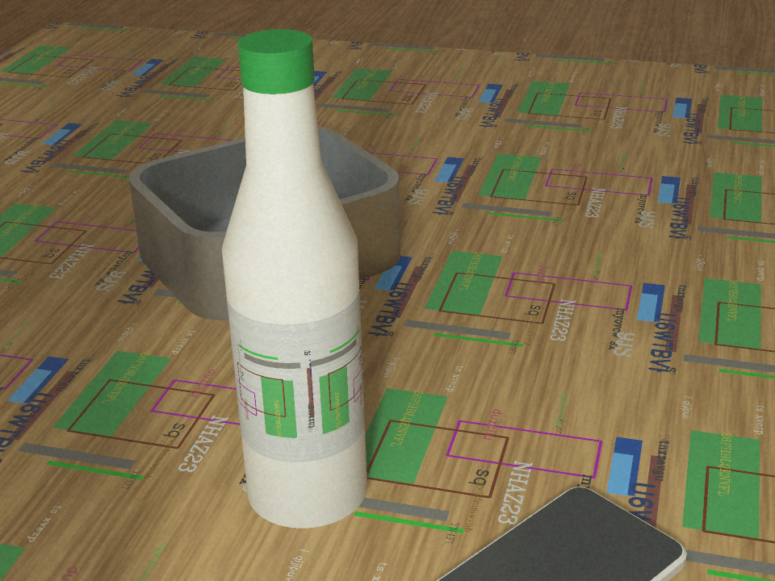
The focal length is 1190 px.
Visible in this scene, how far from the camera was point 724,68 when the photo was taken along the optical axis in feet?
3.611

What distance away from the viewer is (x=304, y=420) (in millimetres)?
539

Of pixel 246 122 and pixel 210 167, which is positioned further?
pixel 210 167

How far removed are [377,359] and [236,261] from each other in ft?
0.665

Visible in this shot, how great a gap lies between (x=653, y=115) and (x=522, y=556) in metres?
0.563

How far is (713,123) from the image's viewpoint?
0.989 m

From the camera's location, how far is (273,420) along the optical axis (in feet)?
1.774

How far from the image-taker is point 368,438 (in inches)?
24.82

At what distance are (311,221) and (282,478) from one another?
0.131 meters

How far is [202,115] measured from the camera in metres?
1.030

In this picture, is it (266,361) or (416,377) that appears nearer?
(266,361)

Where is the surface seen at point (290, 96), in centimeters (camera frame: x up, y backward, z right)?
(7.8, -47.8, -3.9)

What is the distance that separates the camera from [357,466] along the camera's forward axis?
571 millimetres

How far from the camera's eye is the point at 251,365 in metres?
0.531

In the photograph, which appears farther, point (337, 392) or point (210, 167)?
point (210, 167)

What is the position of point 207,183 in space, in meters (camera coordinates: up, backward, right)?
(0.074, -0.830, -0.126)

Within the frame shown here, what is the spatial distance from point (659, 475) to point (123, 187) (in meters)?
0.488
